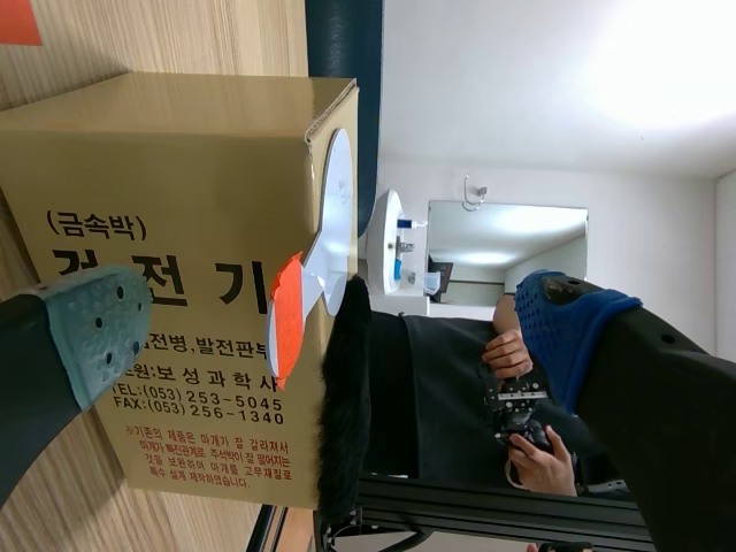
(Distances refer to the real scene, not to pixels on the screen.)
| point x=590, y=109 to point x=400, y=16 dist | 0.98 metres. |
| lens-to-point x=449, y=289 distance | 3.00 metres. |
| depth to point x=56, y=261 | 0.15 metres. |
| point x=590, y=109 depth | 1.94 metres. |
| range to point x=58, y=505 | 0.18 metres. |
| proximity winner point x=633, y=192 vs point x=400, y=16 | Point x=400, y=16. |
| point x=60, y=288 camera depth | 0.09 metres. |
